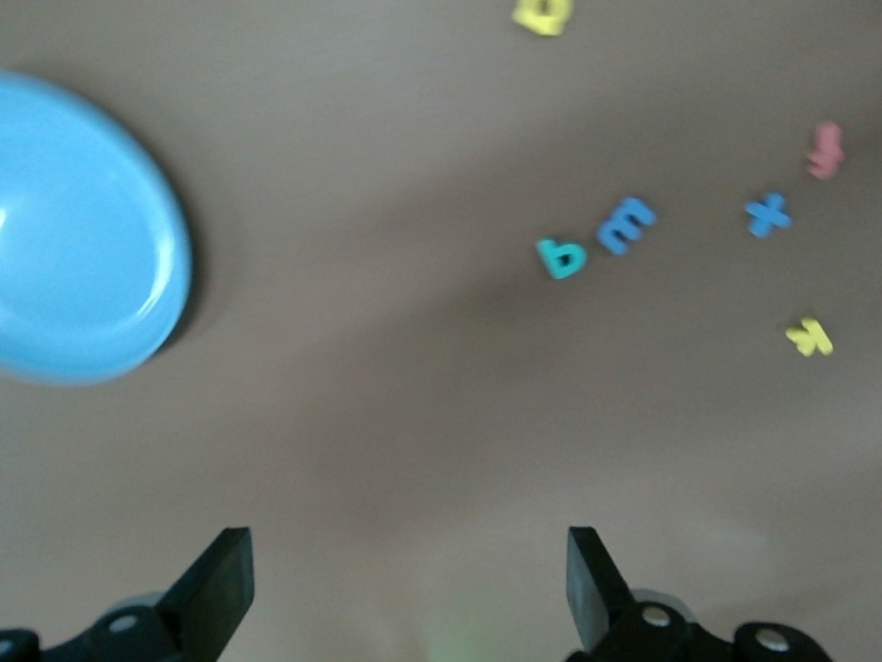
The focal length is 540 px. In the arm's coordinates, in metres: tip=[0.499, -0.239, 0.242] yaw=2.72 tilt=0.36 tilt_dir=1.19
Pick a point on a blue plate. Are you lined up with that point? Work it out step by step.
Blue plate: at (93, 231)
Going straight down, the gripper lands at: (424, 274)
Offset right in the picture ~ -0.224 m
Offset up in the picture ~ 0.039 m
Picture right, in the arm's axes = (cos(yaw), sin(yaw)) = (cos(2.72), sin(2.72)) = (-0.912, 0.409)
Picture up, in the arm's axes = (-sin(yaw), cos(yaw)) = (-0.409, -0.912)
Move = offset right * picture right + offset up * picture up = -0.224 * (-0.912, 0.409) + 0.039 * (-0.409, -0.912) = (0.188, -0.127) m
Goal = tip + move = (0.499, -0.239) + (0.188, -0.127) = (0.687, -0.366) m
Length of the move = sqrt(0.188**2 + (-0.127)**2) = 0.227 m
Lined up (within 0.02 m)? 0.227 >= 0.02, so no
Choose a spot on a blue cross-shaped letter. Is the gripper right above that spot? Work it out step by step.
Blue cross-shaped letter: at (769, 217)
Going straight down, the gripper lands at: (424, 274)
Offset right in the picture ~ 0.245 m
Offset up in the picture ~ 0.036 m
Picture right, in the arm's axes = (cos(yaw), sin(yaw)) = (cos(2.72), sin(2.72)) = (-0.912, 0.409)
Picture up, in the arm's axes = (-sin(yaw), cos(yaw)) = (-0.409, -0.912)
Move = offset right * picture right + offset up * picture up = 0.245 * (-0.912, 0.409) + 0.036 * (-0.409, -0.912) = (-0.238, 0.067) m
Goal = tip + move = (0.499, -0.239) + (-0.238, 0.067) = (0.261, -0.172) m
Length of the move = sqrt((-0.238)**2 + 0.067**2) = 0.247 m
Lined up (within 0.02 m)? 0.247 >= 0.02, so no
